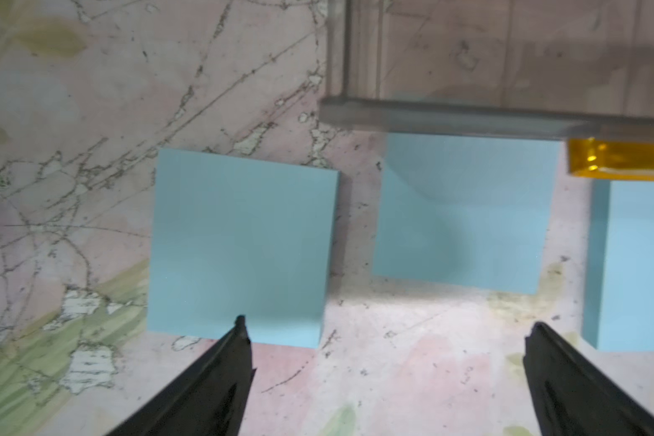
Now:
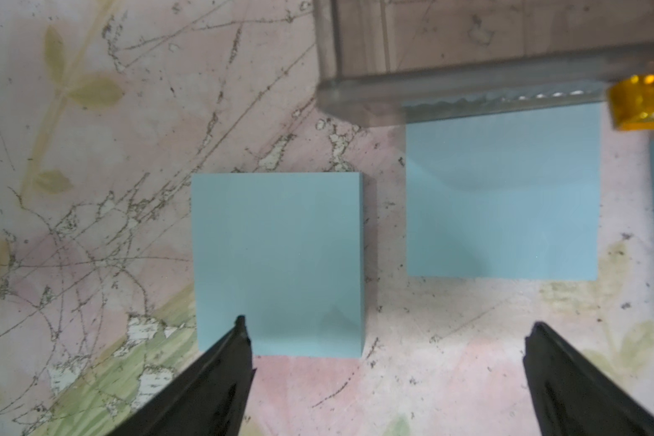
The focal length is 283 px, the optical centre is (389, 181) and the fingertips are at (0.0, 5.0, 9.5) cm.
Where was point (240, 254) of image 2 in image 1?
[205, 237]
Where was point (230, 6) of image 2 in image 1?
out of view
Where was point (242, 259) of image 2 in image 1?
[206, 242]
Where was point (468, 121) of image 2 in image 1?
[446, 139]
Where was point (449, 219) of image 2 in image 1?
[417, 227]
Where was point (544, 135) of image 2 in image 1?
[510, 162]
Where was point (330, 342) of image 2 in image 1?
[288, 332]
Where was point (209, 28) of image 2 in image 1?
out of view
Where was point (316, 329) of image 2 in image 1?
[276, 318]
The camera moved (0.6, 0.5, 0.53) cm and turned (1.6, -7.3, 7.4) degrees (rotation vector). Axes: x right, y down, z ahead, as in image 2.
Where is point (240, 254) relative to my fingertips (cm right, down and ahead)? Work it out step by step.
Same point in image 1: (205, 237)
Lens distortion: small
Corrected for the turn = (205, 237) rotated by (-1.6, 7.3, -7.4) degrees = (260, 261)
Shift in x = 260 - 240 = 20 px
Pixels from centre = 260 - 389 = -129 px
Depth = (focal length * move right - pixels from centre * move ahead) / shift = (283 * 0.6 - (-129) * 0.53) / 20 = (169.8 - (-68.37)) / 20 = 238.17 / 20 = 11.9 cm
Right of the camera ~ -6.3 cm
Down from the camera ~ 2.9 cm
From the fingertips = (right, down, depth) - fingertips = (-6.3, 2.9, 11.9) - (0.0, 5.0, 9.5) = (-6.3, -2.1, 2.4) cm
Between the fingers? no
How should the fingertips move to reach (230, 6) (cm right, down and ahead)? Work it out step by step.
Same point in image 1: out of view, so can't triangulate
Depth by eye ~ 13.1 cm
Right of the camera ~ -7.4 cm
Down from the camera ~ -7.6 cm
From the fingertips = (right, down, depth) - fingertips = (-7.4, -7.6, 13.1) - (0.0, 5.0, 9.5) = (-7.4, -12.6, 3.6) cm
Between the fingers? no
